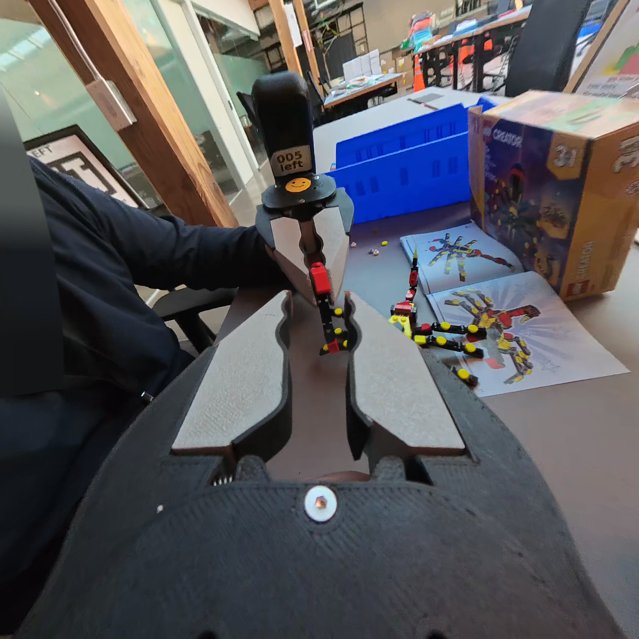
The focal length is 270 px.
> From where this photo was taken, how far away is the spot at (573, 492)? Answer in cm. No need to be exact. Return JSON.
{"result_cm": 16}
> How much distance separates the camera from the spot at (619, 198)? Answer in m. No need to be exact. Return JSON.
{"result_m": 0.19}
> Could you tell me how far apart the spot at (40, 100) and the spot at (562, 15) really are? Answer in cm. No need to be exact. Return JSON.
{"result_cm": 334}
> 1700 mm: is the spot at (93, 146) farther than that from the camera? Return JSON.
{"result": false}
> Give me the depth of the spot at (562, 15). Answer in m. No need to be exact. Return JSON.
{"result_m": 1.00}
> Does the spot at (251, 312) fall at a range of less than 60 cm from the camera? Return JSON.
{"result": true}
